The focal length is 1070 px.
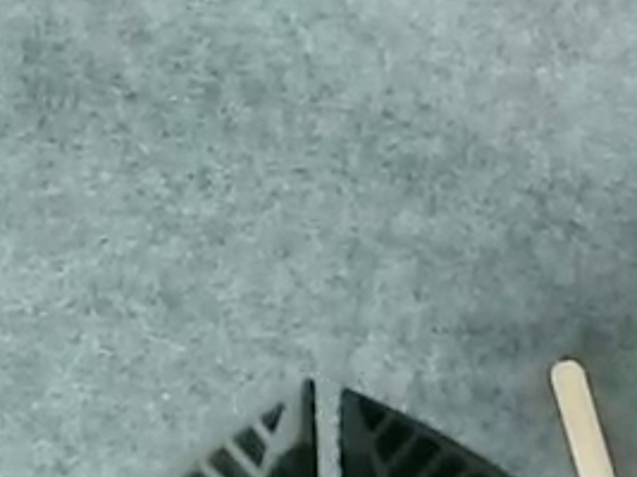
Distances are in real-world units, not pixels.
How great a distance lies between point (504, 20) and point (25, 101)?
8.9 centimetres

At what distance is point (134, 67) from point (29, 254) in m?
0.039

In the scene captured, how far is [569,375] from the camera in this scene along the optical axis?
0.592 ft

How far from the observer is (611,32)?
18.9cm

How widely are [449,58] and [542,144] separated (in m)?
0.023

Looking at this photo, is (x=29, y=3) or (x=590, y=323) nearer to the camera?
(x=590, y=323)

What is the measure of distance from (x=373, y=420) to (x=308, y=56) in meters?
0.091

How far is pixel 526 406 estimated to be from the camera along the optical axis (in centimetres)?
18.3

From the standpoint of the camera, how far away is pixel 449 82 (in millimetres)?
192

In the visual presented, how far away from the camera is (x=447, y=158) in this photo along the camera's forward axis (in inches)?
7.48

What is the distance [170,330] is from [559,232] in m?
0.071

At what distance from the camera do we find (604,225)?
7.27 inches

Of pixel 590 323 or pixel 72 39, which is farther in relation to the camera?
pixel 72 39

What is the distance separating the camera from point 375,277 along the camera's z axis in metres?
0.189

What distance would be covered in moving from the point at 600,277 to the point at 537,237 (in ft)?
0.042

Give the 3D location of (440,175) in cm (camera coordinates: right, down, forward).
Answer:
(2.2, -1.1, 19.0)

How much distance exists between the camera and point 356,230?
0.626 feet

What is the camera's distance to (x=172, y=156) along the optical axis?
19.8 centimetres

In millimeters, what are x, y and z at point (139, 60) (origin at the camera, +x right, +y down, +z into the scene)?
(-33, -33, 201)

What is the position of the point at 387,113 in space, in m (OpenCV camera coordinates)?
(0.012, -0.022, 0.193)
